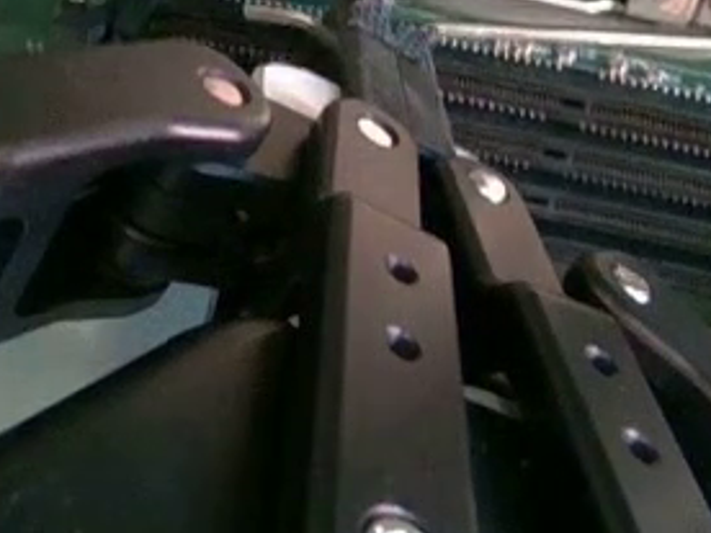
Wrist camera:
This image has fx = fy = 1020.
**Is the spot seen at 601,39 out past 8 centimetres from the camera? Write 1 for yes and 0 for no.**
1

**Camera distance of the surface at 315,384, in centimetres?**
I'd say 7.9 centimetres.

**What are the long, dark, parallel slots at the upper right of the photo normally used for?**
They are normally used to plug in computer boards such as memory modules.

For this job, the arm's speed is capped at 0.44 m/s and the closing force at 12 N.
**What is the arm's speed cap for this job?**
The arm's speed is capped at 0.44 m/s.

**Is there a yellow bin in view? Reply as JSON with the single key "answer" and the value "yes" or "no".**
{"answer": "no"}

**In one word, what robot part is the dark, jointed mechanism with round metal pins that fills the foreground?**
Gripper

